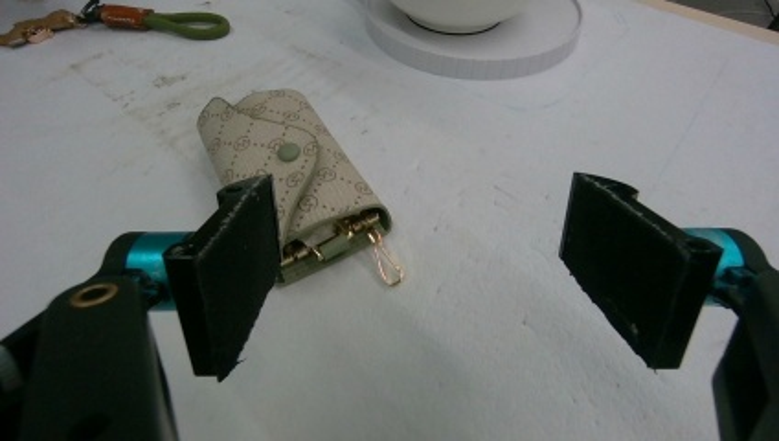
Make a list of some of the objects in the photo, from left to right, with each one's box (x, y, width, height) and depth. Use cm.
1. green cord keychain: [0, 0, 230, 48], 31.4 cm
2. beige key holder wallet: [197, 90, 205, 195], 16.8 cm

